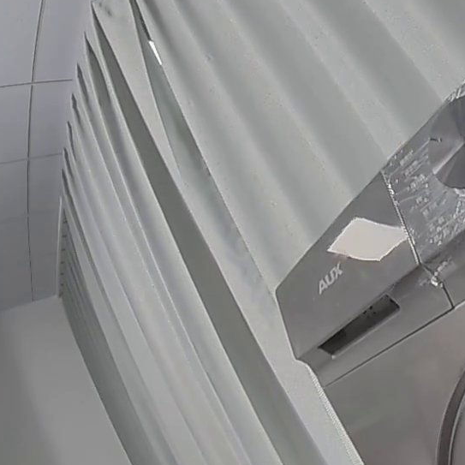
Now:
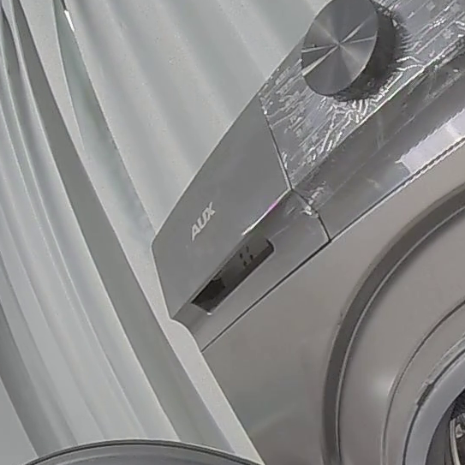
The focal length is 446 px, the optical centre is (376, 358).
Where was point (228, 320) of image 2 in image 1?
[351, 364]
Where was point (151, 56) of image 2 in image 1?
[240, 88]
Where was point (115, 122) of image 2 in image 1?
[208, 151]
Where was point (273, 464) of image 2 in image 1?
out of view
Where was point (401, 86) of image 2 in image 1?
out of view
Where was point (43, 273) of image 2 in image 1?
[141, 291]
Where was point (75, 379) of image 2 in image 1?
[172, 390]
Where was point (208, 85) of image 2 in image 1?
[298, 116]
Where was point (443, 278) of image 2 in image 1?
out of view
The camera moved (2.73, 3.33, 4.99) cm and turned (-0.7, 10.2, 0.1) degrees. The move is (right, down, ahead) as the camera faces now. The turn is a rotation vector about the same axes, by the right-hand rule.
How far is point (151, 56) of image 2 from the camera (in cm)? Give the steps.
In image 1: (240, 88)
Lens distortion: too large to triangulate
Estimated depth ≈ 101.9 cm
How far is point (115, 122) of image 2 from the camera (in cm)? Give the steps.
In image 1: (208, 151)
Lens distortion: too large to triangulate
Estimated depth ≈ 117.3 cm
